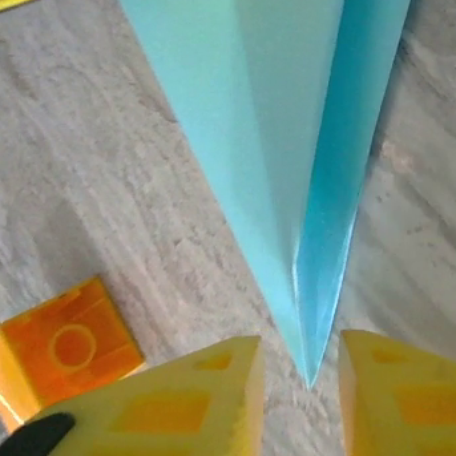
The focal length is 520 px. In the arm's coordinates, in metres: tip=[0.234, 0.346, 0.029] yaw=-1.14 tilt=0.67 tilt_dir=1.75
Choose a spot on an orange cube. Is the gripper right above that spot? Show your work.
Orange cube: pixel (65, 347)
Where the gripper would land: (343, 322)
Offset right in the image ≈ -0.084 m
Offset up in the image ≈ -0.032 m
Image right, in the arm's axes = (cos(yaw), sin(yaw)) = (cos(-1.14), sin(-1.14)) = (0.418, -0.909)
Image up, in the arm's axes = (-sin(yaw), cos(yaw)) = (0.909, 0.418)
Move = offset right × image right + offset up × image up = -0.084 × (0.418, -0.909) + (-0.032) × (0.909, 0.418) = (-0.064, 0.063) m
Goal = tip + move = (0.234, 0.346) + (-0.064, 0.063) = (0.170, 0.409) m
Distance to move = √((-0.064)² + 0.063²) = 0.090 m
Lined up (within 0.02 m)? 0.090 ≥ 0.02, so no
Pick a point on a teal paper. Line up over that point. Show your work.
Teal paper: pixel (266, 20)
Where the gripper would land: (343, 322)
Offset right in the image ≈ -0.014 m
Offset up in the image ≈ 0.058 m
Image right, in the arm's axes = (cos(yaw), sin(yaw)) = (cos(-1.14), sin(-1.14)) = (0.418, -0.909)
Image up, in the arm's axes = (-sin(yaw), cos(yaw)) = (0.909, 0.418)
Move = offset right × image right + offset up × image up = -0.014 × (0.418, -0.909) + 0.058 × (0.909, 0.418) = (0.047, 0.037) m
Goal = tip + move = (0.234, 0.346) + (0.047, 0.037) = (0.281, 0.383) m
Distance to move = √(0.047² + 0.037²) = 0.060 m
Already lined up (within 0.02 m)? 0.060 ≥ 0.02, so no
